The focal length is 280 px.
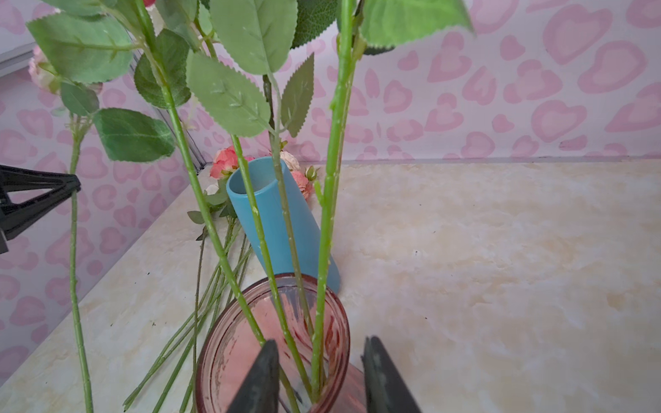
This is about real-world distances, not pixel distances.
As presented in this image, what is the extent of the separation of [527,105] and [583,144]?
0.393 feet

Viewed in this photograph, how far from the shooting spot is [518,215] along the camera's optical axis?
0.449m

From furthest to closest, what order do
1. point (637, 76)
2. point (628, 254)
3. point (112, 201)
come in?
point (112, 201) > point (637, 76) > point (628, 254)

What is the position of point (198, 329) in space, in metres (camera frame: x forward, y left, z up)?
(0.455, 0.212, -0.182)

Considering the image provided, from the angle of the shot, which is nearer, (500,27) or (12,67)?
(500,27)

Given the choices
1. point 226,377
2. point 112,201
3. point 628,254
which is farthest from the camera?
point 112,201

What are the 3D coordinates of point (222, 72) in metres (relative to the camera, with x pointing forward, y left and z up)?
(0.145, 0.057, 0.066)

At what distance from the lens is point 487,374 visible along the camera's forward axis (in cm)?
32.4

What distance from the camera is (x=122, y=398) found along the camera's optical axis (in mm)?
411

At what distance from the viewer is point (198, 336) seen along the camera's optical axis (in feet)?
1.470

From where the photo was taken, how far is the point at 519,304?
36.3 centimetres

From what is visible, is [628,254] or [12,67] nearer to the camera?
[628,254]

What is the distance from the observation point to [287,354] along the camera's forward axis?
21.8cm

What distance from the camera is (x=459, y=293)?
391 mm

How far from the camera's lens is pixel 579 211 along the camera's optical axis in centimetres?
42.9

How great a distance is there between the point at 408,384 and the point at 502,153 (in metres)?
0.439

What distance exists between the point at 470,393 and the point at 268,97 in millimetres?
342

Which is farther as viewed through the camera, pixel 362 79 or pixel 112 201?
pixel 112 201

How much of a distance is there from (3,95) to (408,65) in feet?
2.530

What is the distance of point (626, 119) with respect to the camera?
459 mm

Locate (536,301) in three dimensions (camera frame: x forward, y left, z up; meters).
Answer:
(0.361, -0.249, -0.107)

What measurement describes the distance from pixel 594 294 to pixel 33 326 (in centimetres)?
96.9

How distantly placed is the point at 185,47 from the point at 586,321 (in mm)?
465
